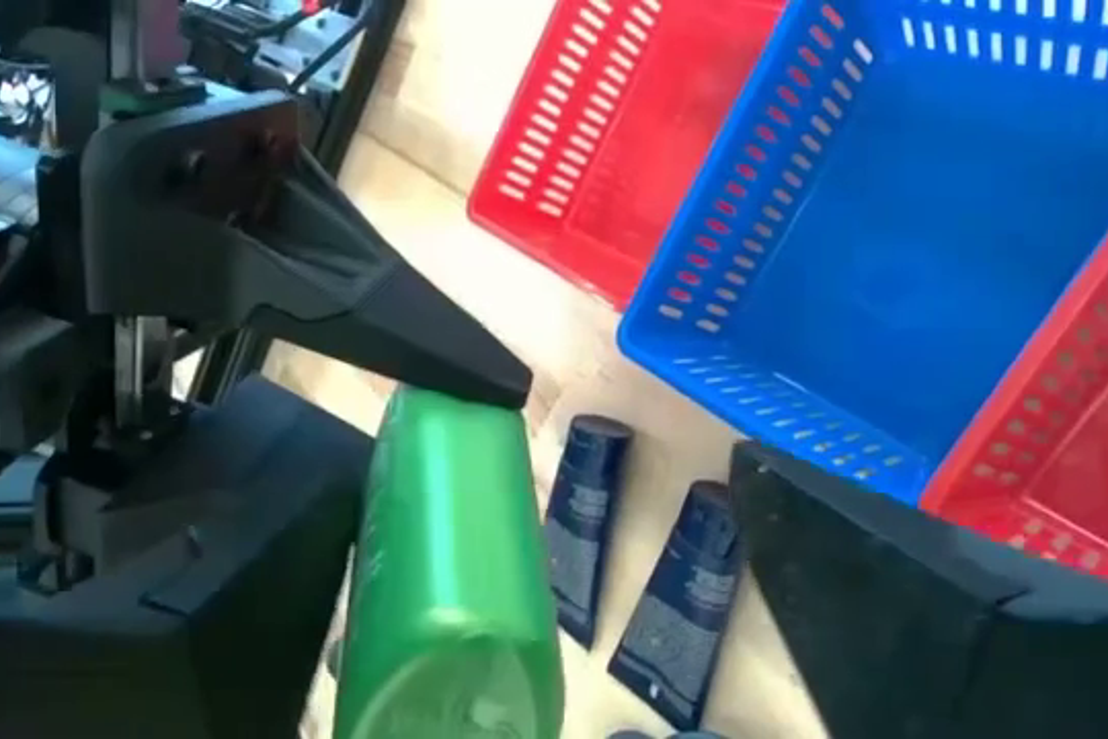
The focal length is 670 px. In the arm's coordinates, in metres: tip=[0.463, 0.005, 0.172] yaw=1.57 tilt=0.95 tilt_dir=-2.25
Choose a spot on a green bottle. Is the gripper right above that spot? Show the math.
Green bottle: at (450, 674)
Spot straight below the gripper: (559, 481)
Offset right in the picture ≈ 0.015 m, ignoring height (the point only appears left of the landing spot because of the viewpoint)
Offset up in the picture ≈ -0.020 m
Picture right, in the arm's axes = (cos(yaw), sin(yaw)) = (cos(1.57), sin(1.57)) = (0.001, 1.000)
Picture up, in the arm's axes = (-sin(yaw), cos(yaw)) = (-1.000, 0.001)
Move = offset right · picture right + offset up · picture up = 0.015 · (0.001, 1.000) + (-0.020) · (-1.000, 0.001) = (0.020, 0.015) m
Goal = tip + move = (0.463, 0.005) + (0.020, 0.015) = (0.483, 0.020) m
Length of the move = √(0.020² + 0.015²) = 0.025 m
Lined up (within 0.02 m)? 0.025 ≥ 0.02, so no
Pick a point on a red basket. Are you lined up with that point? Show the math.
Red basket: at (643, 62)
Spot straight below the gripper: (559, 481)
Offset right in the picture ≈ -0.091 m, ignoring height (the point only appears right of the landing spot because of the viewpoint)
Offset up in the picture ≈ 0.199 m
Picture right, in the arm's axes = (cos(yaw), sin(yaw)) = (cos(1.57), sin(1.57)) = (0.001, 1.000)
Picture up, in the arm's axes = (-sin(yaw), cos(yaw)) = (-1.000, 0.001)
Move = offset right · picture right + offset up · picture up = -0.091 · (0.001, 1.000) + 0.199 · (-1.000, 0.001) = (-0.199, -0.091) m
Goal = tip + move = (0.463, 0.005) + (-0.199, -0.091) = (0.264, -0.086) m
Length of the move = √((-0.199)² + (-0.091)²) = 0.219 m
Lined up (within 0.02 m)? 0.219 ≥ 0.02, so no
